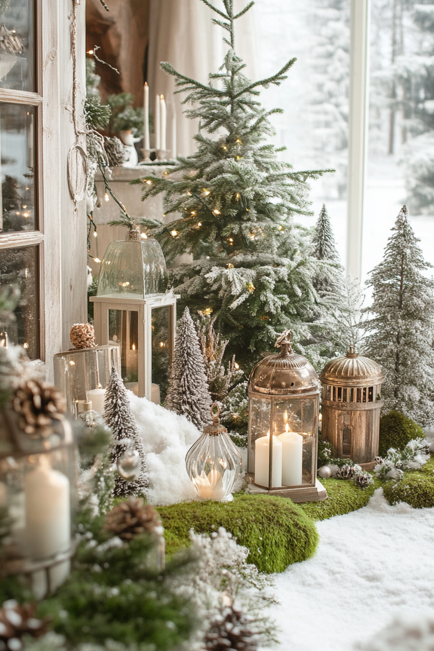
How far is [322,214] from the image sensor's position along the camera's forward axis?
108 inches

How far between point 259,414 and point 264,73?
224cm

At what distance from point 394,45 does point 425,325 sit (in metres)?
1.66

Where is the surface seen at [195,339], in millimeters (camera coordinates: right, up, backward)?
(-68, -46, -2075)

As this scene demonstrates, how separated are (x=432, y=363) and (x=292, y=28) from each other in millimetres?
2021

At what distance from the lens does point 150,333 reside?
201cm

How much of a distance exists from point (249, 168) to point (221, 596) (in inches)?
56.6

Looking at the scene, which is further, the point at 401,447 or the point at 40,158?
the point at 401,447

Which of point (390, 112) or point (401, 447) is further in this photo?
point (390, 112)

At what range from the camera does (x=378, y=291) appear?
7.77 feet

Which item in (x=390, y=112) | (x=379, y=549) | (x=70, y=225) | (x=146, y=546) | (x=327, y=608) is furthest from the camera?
(x=390, y=112)

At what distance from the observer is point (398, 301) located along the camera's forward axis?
7.69 feet

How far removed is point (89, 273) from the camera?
2.21 metres

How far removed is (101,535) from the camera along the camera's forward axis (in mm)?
973

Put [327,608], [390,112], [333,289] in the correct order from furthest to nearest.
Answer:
[390,112]
[333,289]
[327,608]

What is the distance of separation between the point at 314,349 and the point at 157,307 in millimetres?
723

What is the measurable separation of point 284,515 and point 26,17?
4.66 ft

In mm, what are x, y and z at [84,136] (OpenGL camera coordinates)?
(-413, 588, -1991)

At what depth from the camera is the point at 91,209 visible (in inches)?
85.9

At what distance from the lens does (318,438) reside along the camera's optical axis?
7.07ft

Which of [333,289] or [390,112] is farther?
[390,112]

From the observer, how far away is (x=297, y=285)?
7.73 ft

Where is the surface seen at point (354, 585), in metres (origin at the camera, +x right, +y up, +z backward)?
(0.31, -0.59, -1.48)
